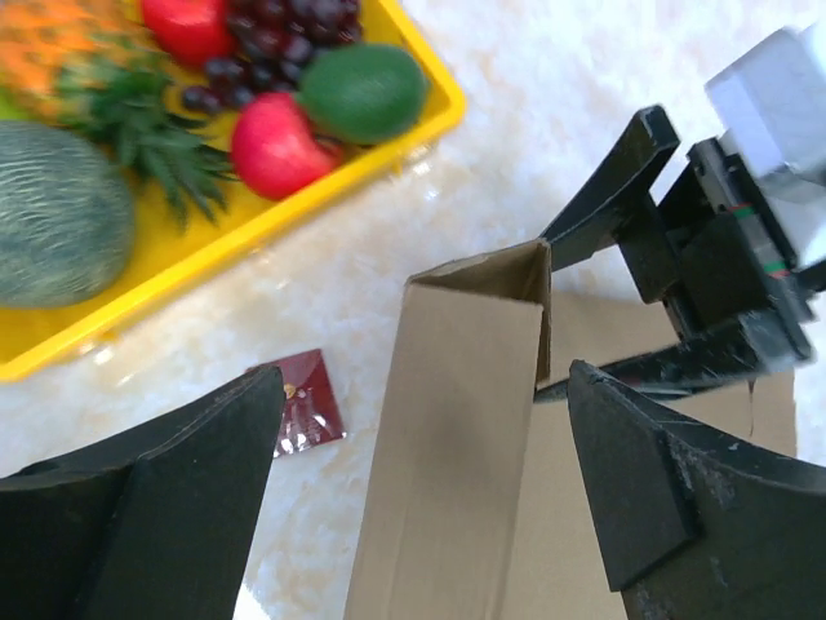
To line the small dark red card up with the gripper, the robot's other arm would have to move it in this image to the right.
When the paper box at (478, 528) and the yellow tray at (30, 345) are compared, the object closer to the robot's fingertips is the paper box.
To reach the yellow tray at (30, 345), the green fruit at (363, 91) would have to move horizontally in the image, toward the left.
